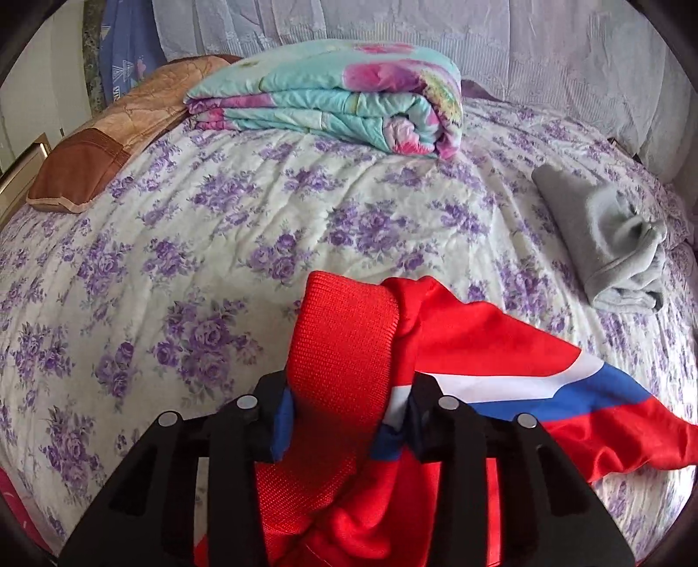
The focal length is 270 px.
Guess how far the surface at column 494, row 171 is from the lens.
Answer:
31.5 cm.
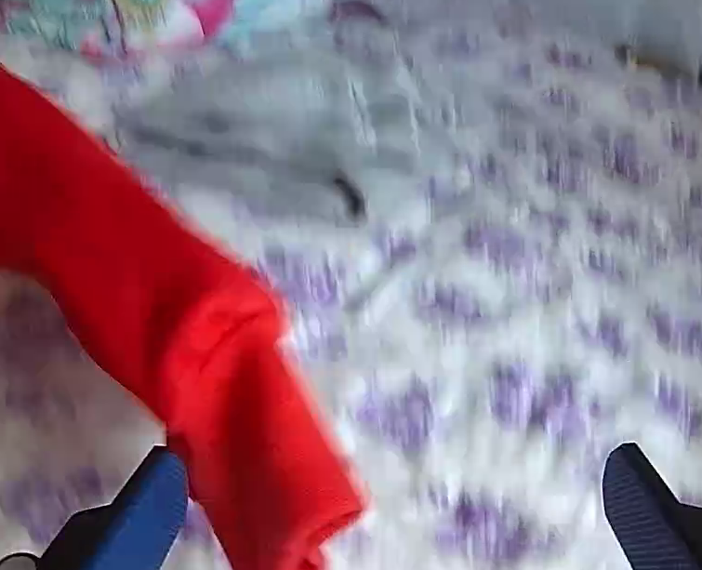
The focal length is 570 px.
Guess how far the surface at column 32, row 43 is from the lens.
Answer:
64.1 cm.
